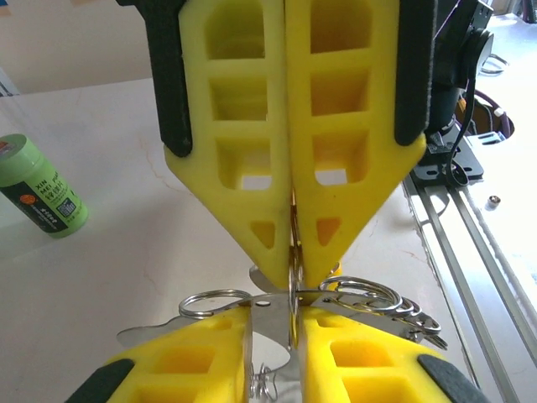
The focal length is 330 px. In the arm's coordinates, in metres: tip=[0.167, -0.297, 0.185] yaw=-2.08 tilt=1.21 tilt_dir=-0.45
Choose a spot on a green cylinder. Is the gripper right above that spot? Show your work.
Green cylinder: pixel (32, 184)
Going straight down, the gripper lands at: (274, 323)
Offset right in the image ≈ -0.245 m
Offset up in the image ≈ 0.187 m
Image right, in the arm's axes = (cos(yaw), sin(yaw)) = (cos(-2.08), sin(-2.08)) = (-0.487, -0.873)
Image up, in the arm's axes = (-sin(yaw), cos(yaw)) = (0.873, -0.487)
Move = offset right × image right + offset up × image up = -0.245 × (-0.487, -0.873) + 0.187 × (0.873, -0.487) = (0.283, 0.123) m
New position = tip + move = (0.167, -0.297) + (0.283, 0.123) = (0.450, -0.174) m
Distance to move = √(0.283² + 0.123²) = 0.309 m
Lined up (within 0.02 m)? 0.309 ≥ 0.02, so no
